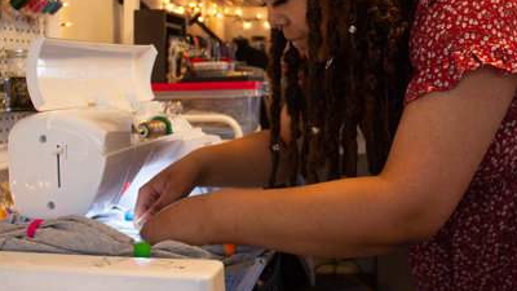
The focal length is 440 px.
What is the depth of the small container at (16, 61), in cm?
102.8
